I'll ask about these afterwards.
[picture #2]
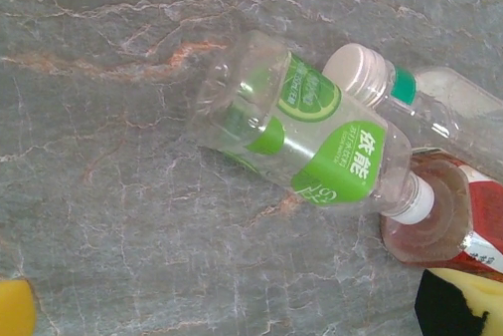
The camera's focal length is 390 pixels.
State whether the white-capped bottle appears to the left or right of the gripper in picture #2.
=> right
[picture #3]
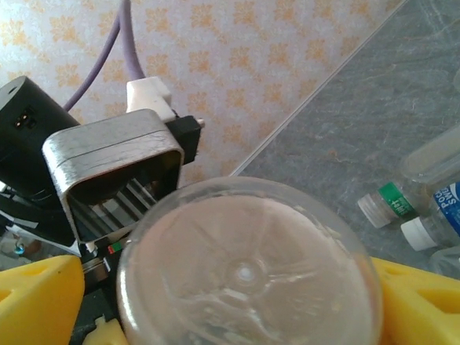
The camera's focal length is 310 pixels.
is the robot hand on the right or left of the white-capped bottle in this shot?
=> left
